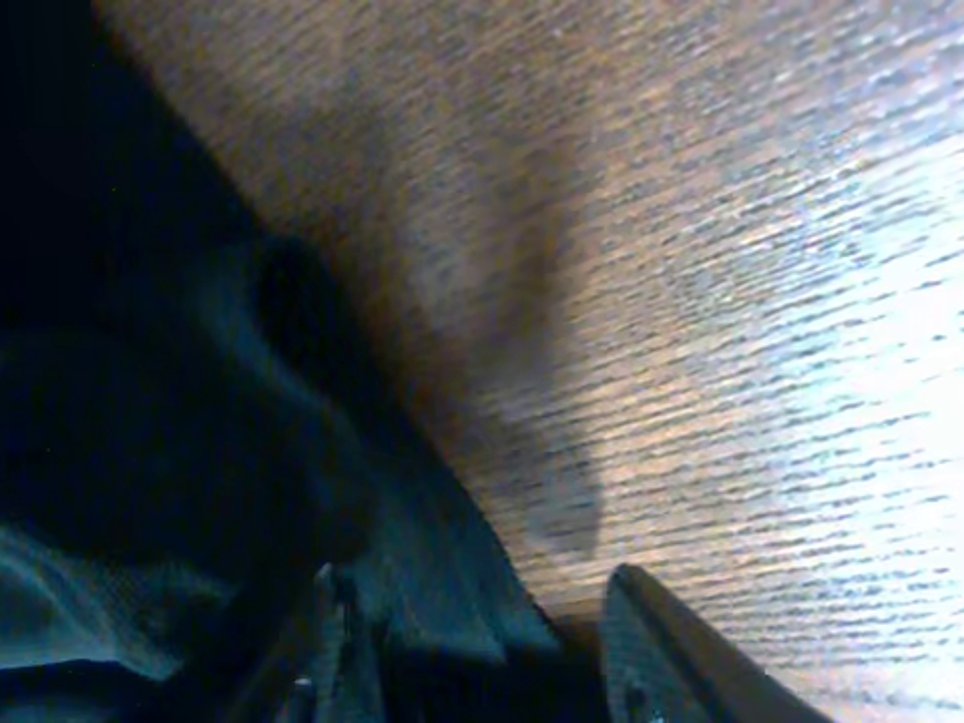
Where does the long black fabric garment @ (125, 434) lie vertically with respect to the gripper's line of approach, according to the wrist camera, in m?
up: 0.016
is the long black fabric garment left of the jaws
Yes
